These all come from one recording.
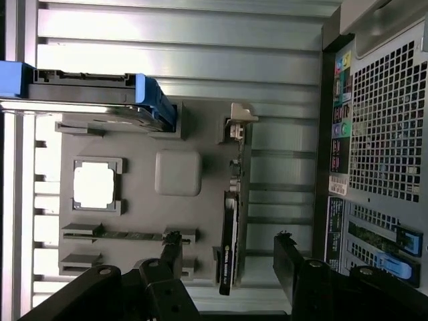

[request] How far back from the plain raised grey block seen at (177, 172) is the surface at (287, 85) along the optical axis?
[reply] Subtracting the depth of the plain raised grey block seen at (177, 172) from that of the surface at (287, 85) gives 14.2 centimetres.
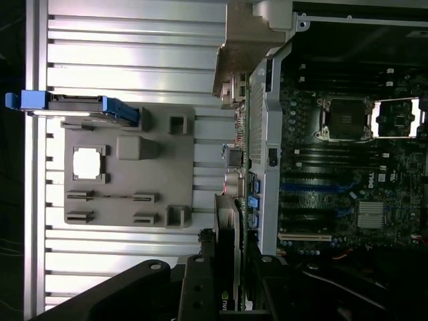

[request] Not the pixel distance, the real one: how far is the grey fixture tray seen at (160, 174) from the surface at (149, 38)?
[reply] The vector from the grey fixture tray seen at (160, 174) to the surface at (149, 38) has a length of 23.0 centimetres.
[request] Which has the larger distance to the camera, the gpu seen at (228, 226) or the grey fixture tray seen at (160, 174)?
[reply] Of the gpu seen at (228, 226) and the grey fixture tray seen at (160, 174), the more distant from the viewpoint is the grey fixture tray.
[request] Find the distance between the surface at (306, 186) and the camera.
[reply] The surface at (306, 186) has a depth from the camera of 43.6 centimetres.
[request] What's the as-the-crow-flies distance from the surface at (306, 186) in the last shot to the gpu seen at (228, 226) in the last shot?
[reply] The straight-line distance between the surface at (306, 186) in the last shot and the gpu seen at (228, 226) in the last shot is 33.8 centimetres.
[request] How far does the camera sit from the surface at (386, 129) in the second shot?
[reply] The camera depth at the surface at (386, 129) in the second shot is 43.6 centimetres.
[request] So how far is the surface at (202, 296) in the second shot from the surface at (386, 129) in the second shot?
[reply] The surface at (202, 296) in the second shot and the surface at (386, 129) in the second shot are 47.2 centimetres apart.
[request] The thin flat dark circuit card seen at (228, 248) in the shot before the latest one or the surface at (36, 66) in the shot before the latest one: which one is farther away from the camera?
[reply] Of the thin flat dark circuit card seen at (228, 248) in the shot before the latest one and the surface at (36, 66) in the shot before the latest one, the one sitting further away is the surface at (36, 66) in the shot before the latest one.
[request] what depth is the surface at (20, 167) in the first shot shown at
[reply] The distance between the camera and the surface at (20, 167) in the first shot shown comes out to 30.8 centimetres.
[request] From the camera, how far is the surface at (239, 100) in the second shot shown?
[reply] The distance between the camera and the surface at (239, 100) in the second shot shown comes out to 13.5 centimetres.
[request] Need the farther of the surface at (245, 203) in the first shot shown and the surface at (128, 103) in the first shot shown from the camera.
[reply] Of the pair the surface at (245, 203) in the first shot shown and the surface at (128, 103) in the first shot shown, the one farther out is the surface at (245, 203) in the first shot shown.
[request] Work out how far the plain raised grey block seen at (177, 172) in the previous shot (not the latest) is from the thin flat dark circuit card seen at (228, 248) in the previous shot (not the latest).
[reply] The estimated distance from the thin flat dark circuit card seen at (228, 248) in the previous shot (not the latest) to the plain raised grey block seen at (177, 172) in the previous shot (not the latest) is 10.3 centimetres.
